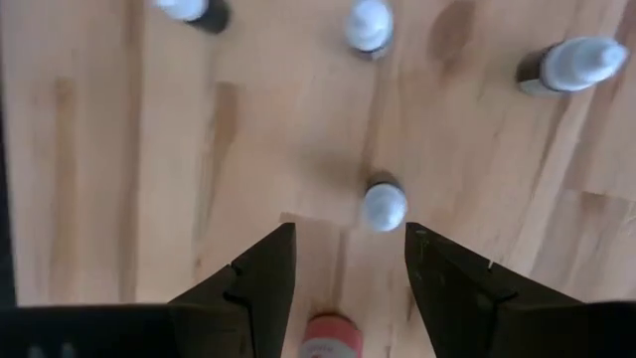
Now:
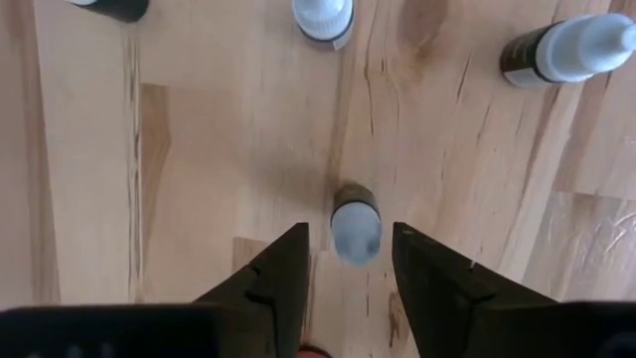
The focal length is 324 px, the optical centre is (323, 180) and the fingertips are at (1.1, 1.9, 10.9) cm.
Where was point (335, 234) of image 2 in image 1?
[366, 211]
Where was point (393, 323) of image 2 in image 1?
[411, 299]
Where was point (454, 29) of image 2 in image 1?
[476, 46]
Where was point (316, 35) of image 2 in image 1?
[358, 47]
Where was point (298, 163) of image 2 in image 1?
[338, 152]
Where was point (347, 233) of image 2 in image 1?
[376, 211]
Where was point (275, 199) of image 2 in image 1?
[317, 181]
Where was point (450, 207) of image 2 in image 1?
[469, 197]
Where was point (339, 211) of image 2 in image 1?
[370, 191]
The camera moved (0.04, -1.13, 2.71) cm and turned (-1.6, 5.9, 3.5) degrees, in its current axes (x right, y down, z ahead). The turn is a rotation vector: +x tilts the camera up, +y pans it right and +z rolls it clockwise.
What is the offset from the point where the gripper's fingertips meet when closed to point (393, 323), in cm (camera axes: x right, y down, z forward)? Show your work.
Same point in image 1: (411, 299)
Lens distortion: small
With the camera's turn undone = (411, 299) rotated by (1.6, -5.9, -3.5) degrees = (382, 282)
Disparity in y = 282 - 323 = -41 px
Pixels from centre = 282 - 180 = 102 px
Depth = (focal length * move down - pixels from centre * move ahead) / disparity = (324 * (-1.13) - 102 * 2.71) / (-41) = (-366.12 - 276.42) / (-41) = -642.54 / (-41) = 15.7 cm
Right of the camera = (x - centre x) * depth / focal length = (393 - 323) * 15.7 / 324 = 3.4 cm
Down from the camera = (y - centre y) * depth / focal length = (323 - 180) * 15.7 / 324 = 6.9 cm
From the fingertips = (right, down, depth) - fingertips = (3.4, 6.9, 15.7) - (1.1, 1.9, 10.9) = (2.3, 5.0, 4.8) cm
Between the fingers? no
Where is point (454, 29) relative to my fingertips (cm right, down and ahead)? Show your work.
Same point in image 1: (476, 46)
Lens distortion: small
With the camera's turn undone = (476, 46) rotated by (1.6, -5.9, -3.5) degrees = (430, 33)
Disparity in x = 430 - 454 = -24 px
Pixels from centre = 430 - 323 = 107 px
Depth = (focal length * move right - pixels from centre * move ahead) / disparity = (324 * 0.04 - 107 * 2.71) / (-24) = (12.96 - 289.97) / (-24) = -277.01 / (-24) = 11.5 cm
Right of the camera = (x - centre x) * depth / focal length = (454 - 323) * 11.5 / 324 = 4.6 cm
Down from the camera = (y - centre y) * depth / focal length = (29 - 180) * 11.5 / 324 = -5.4 cm
From the fingertips = (right, down, depth) - fingertips = (4.6, -5.4, 11.5) - (1.1, 1.9, 10.9) = (3.5, -7.3, 0.6) cm
Between the fingers? no
